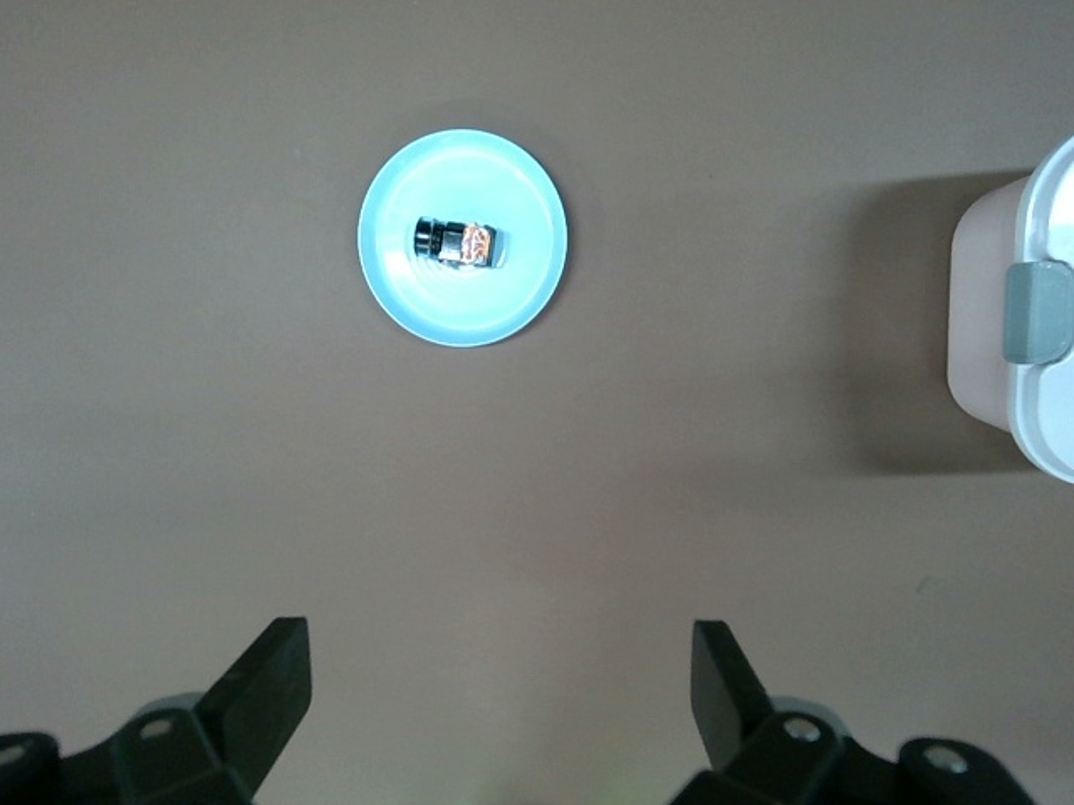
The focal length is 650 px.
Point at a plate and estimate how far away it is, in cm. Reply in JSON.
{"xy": [460, 175], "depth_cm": 57.1}
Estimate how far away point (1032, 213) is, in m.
0.408
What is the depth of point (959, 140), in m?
0.541
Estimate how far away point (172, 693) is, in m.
0.680
